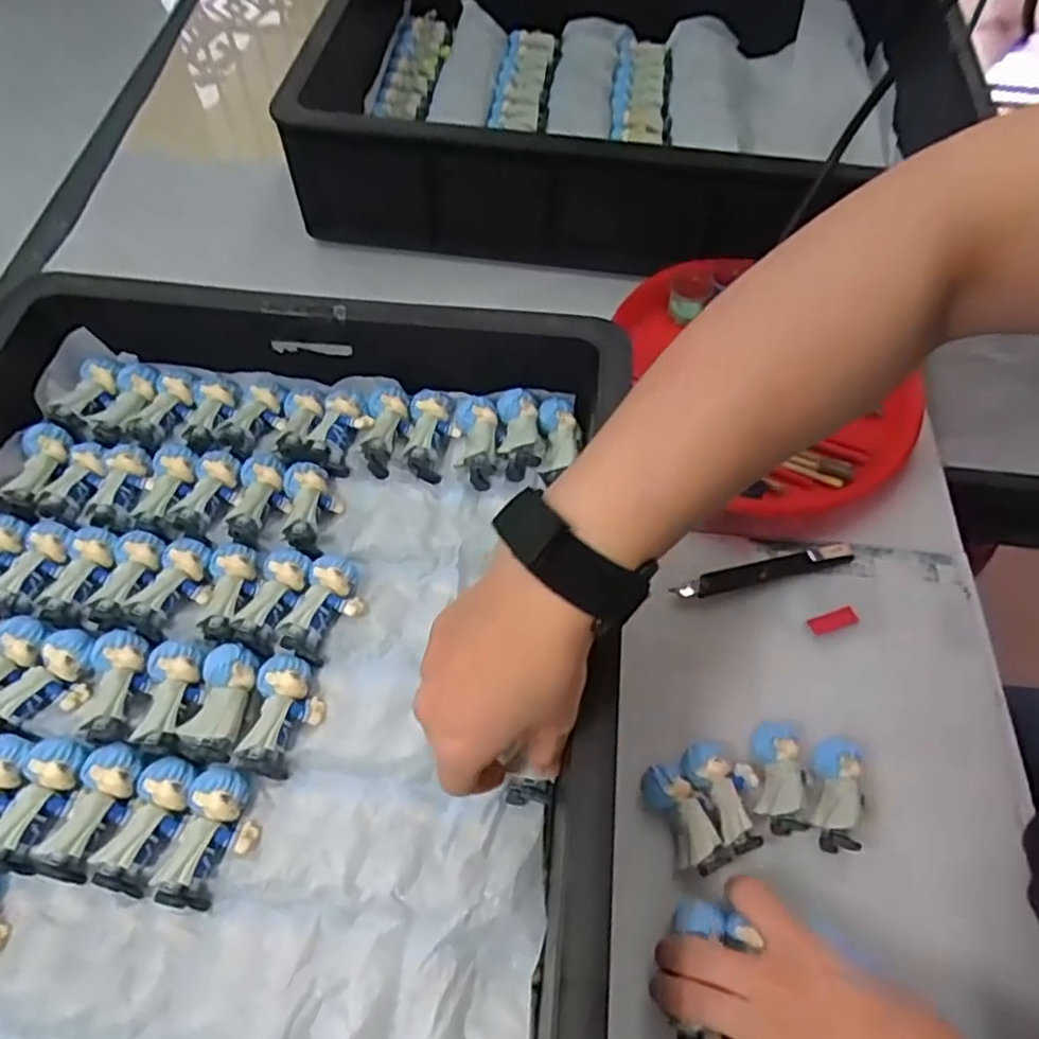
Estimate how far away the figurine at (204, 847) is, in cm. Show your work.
Edges: (240, 771), (179, 908)
Actual size ~ 7.3 cm
Apparent size = sqrt((240 - 179)**2 + (908 - 771)**2) = 150 px
Focal length ~ 710 px
Distance = focal length * actual size / apparent size = 710 * 7.3 / 150 = 34.6 cm
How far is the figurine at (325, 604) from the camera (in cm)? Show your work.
Edges: (350, 561), (297, 656)
Actual size ~ 6.2 cm
Apparent size = sqrt((350 - 297)**2 + (656 - 561)**2) = 109 px
Distance = focal length * actual size / apparent size = 710 * 6.2 / 109 = 40.4 cm
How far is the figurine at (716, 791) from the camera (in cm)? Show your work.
Edges: (693, 743), (751, 850)
Actual size ~ 7.1 cm
Apparent size = sqrt((751 - 693)**2 + (850 - 743)**2) = 122 px
Distance = focal length * actual size / apparent size = 710 * 7.1 / 122 = 41.3 cm
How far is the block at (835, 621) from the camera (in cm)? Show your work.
Edges: (808, 630), (857, 613)
Actual size ~ 3.5 cm
Apparent size = sqrt((857 - 808)**2 + (630 - 613)**2) = 52 px
Distance = focal length * actual size / apparent size = 710 * 3.5 / 52 = 47.8 cm
